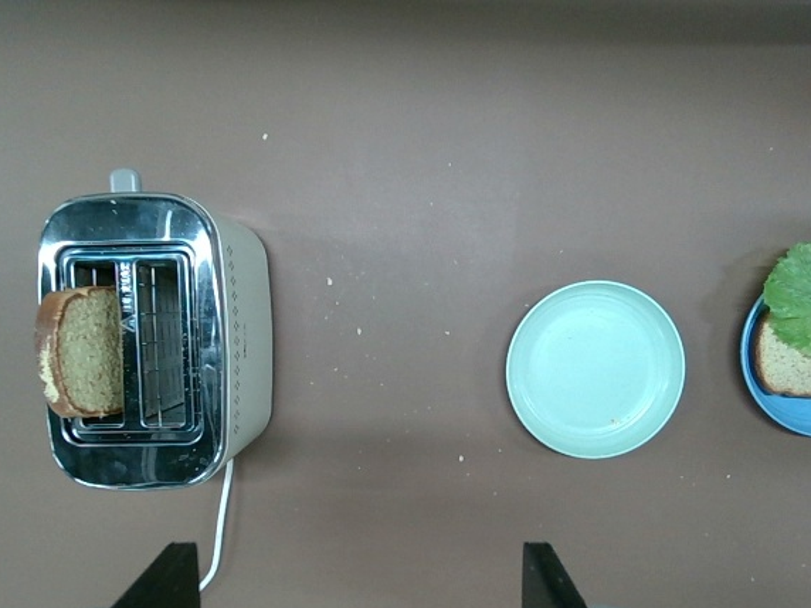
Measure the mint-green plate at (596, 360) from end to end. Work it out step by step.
Actual span ≈ 19.8 cm
Opposite edges: (506, 369), (684, 369)
Span in the image = 684 − 506 = 178 px
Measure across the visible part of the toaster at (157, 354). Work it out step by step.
Actual span ≈ 24.3 cm
Opposite edges: (147, 193), (167, 487)
Span in the image = √((167 − 147)² + (487 − 193)²) = 295 px
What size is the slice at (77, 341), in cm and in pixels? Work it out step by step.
Actual span ≈ 10.0 cm
Opposite edges: (75, 288), (81, 416)
Span in the image = √((81 − 75)² + (416 − 288)²) = 128 px
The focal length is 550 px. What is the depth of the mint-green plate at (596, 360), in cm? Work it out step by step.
Distance from the camera = focal length × actual span ÷ span in the image = 550 × 19.8 ÷ 178 = 61.2 cm
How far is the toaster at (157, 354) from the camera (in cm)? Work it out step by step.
Distance from the camera = focal length × actual span ÷ span in the image = 550 × 24.3 ÷ 295 = 45.3 cm
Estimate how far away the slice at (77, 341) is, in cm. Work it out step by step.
Distance from the camera = focal length × actual span ÷ span in the image = 550 × 10.0 ÷ 128 = 43.0 cm
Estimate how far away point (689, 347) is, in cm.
62.7
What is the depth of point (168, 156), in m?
0.62
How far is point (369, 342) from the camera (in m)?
0.63
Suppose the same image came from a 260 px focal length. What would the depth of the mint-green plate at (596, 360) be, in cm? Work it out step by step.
Distance from the camera = focal length × actual span ÷ span in the image = 260 × 19.8 ÷ 178 = 28.9 cm
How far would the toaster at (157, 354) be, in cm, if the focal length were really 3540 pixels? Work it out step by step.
Distance from the camera = focal length × actual span ÷ span in the image = 3540 × 24.3 ÷ 295 = 291.6 cm
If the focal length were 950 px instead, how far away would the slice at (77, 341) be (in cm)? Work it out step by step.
Distance from the camera = focal length × actual span ÷ span in the image = 950 × 10.0 ÷ 128 = 74.2 cm
